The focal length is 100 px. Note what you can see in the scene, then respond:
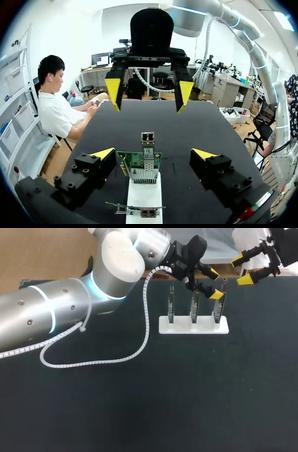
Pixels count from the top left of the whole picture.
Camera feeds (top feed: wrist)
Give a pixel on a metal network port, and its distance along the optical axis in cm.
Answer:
(149, 163), 14.8 cm

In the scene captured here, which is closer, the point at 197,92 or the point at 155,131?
the point at 155,131

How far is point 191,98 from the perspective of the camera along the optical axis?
2.300 m

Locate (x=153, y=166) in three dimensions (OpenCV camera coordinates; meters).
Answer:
(0.006, 0.091, 0.154)

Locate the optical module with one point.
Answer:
(147, 138)

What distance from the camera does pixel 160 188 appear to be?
0.197 metres

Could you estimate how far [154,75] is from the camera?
214.8cm

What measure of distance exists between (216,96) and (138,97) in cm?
168.7

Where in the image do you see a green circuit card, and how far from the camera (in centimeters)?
(138,160), 14.8 centimeters

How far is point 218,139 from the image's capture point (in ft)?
1.088

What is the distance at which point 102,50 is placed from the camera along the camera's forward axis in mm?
2452

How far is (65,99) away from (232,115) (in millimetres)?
2417

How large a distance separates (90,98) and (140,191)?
2.710 meters

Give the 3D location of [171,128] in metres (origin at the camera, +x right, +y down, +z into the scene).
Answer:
(0.091, 0.064, 0.400)

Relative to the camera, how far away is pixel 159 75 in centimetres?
212.3

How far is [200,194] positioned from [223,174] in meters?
0.222

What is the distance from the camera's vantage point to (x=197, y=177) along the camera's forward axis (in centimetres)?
22.1

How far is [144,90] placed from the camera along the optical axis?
8.040 feet

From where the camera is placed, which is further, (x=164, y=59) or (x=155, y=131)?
(x=155, y=131)

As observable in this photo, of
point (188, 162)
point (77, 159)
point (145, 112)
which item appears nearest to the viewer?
point (77, 159)
